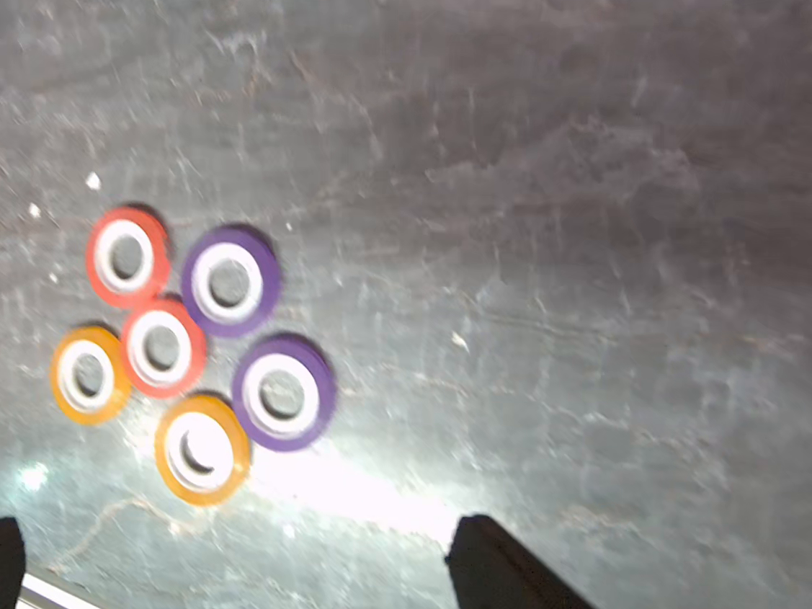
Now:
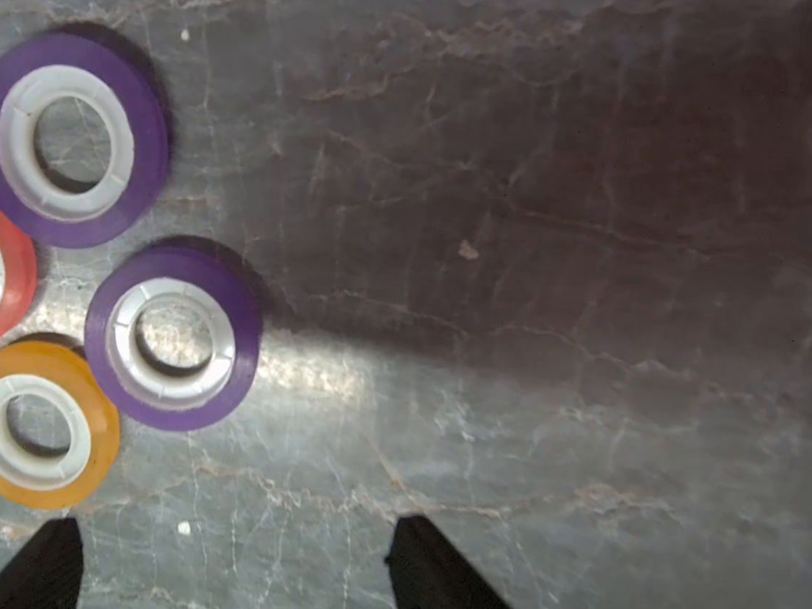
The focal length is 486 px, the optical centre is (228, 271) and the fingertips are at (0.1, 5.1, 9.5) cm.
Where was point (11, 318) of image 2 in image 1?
[190, 379]
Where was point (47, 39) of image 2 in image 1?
[220, 231]
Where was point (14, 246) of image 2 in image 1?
[196, 338]
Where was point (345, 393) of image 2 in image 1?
[390, 432]
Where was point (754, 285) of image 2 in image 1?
[653, 361]
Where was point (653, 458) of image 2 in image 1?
[615, 488]
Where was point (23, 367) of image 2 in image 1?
[196, 410]
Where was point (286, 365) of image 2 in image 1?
[351, 412]
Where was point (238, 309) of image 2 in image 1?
[320, 376]
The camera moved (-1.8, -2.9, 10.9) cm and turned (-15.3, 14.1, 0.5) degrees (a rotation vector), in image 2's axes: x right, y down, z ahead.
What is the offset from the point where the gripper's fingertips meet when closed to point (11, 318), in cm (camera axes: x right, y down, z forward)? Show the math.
Same point in image 1: (190, 379)
Lens distortion: small, but non-square pixels can throw off triangulation
Depth ≈ 15.1 cm
Right of the camera = (x - centre x) · depth / focal length = (11 - 228) · 15.1 / 486 = -6.7 cm
Down from the camera = (y - centre y) · depth / focal length = (318 - 271) · 15.1 / 486 = 1.5 cm
From the fingertips = (right, down, depth) - fingertips = (-6.7, 1.5, 15.1) - (0.1, 5.1, 9.5) = (-6.8, -3.6, 5.6) cm
Would closing now pinch that exact spot? no
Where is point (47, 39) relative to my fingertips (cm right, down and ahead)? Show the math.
Same point in image 1: (220, 231)
Lens distortion: small, but non-square pixels can throw off triangulation
Depth ≈ 12.9 cm
Right of the camera ≈ -4.8 cm
Down from the camera ≈ -5.7 cm
From the fingertips = (right, down, depth) - fingertips = (-4.8, -5.7, 12.9) - (0.1, 5.1, 9.5) = (-4.9, -10.8, 3.4) cm
Would closing now pinch that exact spot? no
